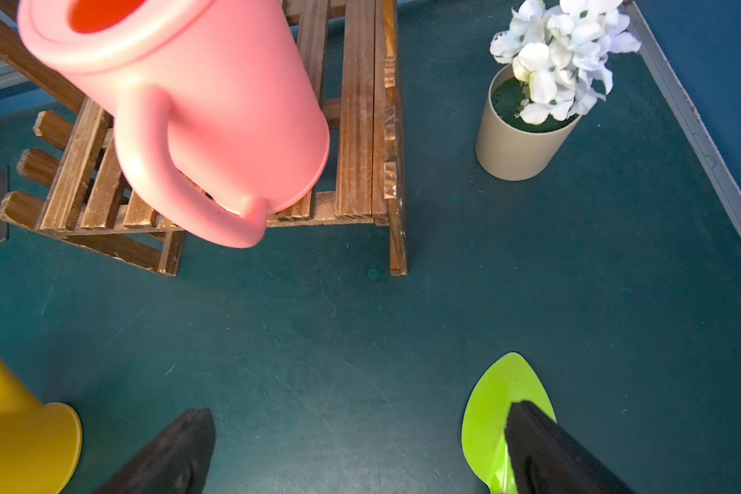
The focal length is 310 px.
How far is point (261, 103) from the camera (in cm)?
14.0
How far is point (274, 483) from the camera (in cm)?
29.7
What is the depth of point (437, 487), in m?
0.271
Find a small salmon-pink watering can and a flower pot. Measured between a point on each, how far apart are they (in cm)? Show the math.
Small salmon-pink watering can: at (192, 69), depth ≈ 11.2 cm
Flower pot: at (514, 153), depth ≈ 30.3 cm
Offset across the image ≈ 22.8 cm
Depth offset = 30.3 − 11.2 = 19.1 cm
Total distance = √(offset across the image² + depth offset²) = √(22.8² + 19.1²) = 29.7 cm
